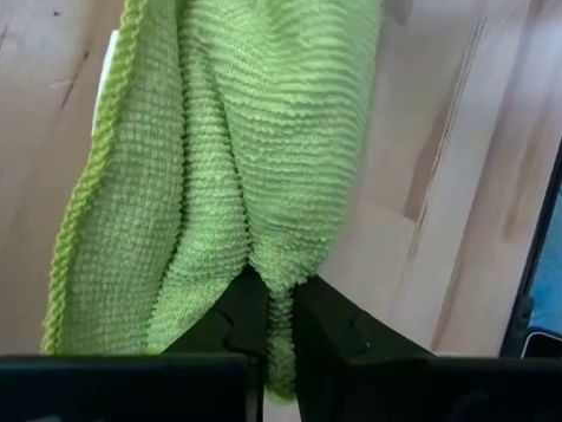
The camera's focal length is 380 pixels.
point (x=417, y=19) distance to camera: 13.6cm
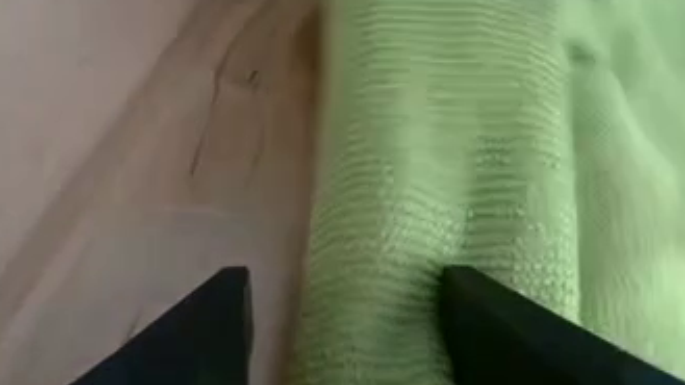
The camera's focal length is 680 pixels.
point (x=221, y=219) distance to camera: 11.4cm
